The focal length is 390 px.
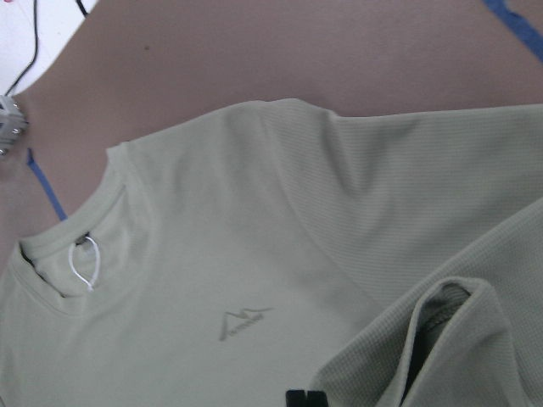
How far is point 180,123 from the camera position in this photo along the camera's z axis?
344mm

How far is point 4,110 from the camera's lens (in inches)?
15.50

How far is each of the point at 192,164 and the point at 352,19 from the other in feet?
0.56

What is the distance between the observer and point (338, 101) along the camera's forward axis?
286mm

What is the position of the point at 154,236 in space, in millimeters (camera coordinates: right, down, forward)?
(-107, 31, 356)

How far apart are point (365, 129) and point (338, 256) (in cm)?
9.3

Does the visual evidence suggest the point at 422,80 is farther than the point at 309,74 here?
No

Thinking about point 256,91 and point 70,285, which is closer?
point 256,91

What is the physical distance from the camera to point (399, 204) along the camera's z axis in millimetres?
271

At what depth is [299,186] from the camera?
29.5 centimetres

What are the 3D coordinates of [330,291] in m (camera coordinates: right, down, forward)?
(0.043, 0.066, 0.290)

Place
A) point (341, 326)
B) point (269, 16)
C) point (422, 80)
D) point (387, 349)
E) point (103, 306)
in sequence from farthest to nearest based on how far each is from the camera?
point (103, 306)
point (269, 16)
point (341, 326)
point (422, 80)
point (387, 349)

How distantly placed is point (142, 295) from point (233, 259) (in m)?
0.11

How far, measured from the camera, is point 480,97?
250mm

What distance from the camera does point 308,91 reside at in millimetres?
295

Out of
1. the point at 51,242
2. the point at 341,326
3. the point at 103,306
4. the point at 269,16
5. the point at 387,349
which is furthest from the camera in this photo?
the point at 51,242

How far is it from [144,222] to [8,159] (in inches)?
7.95

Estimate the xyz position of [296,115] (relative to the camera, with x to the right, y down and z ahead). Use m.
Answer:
(0.018, -0.066, 0.299)

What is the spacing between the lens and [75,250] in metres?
0.40

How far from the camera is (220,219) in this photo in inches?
12.89

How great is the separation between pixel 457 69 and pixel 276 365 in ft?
0.82

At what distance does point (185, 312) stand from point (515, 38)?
0.32 meters

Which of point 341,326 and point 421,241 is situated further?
point 341,326
